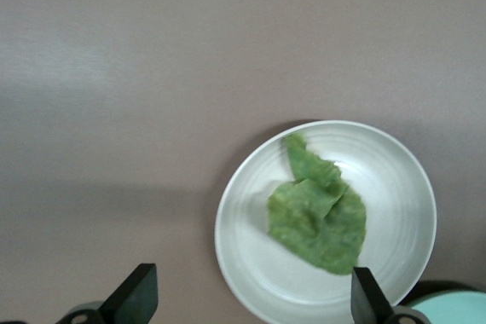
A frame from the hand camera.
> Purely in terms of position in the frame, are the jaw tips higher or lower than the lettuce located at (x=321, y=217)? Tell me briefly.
The jaw tips are lower in the frame.
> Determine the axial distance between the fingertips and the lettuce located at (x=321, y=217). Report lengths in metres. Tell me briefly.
Something like 0.121 m.
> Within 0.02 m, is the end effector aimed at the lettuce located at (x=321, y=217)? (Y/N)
N
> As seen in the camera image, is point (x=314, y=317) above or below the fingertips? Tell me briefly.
In the camera image, point (x=314, y=317) is below the fingertips.
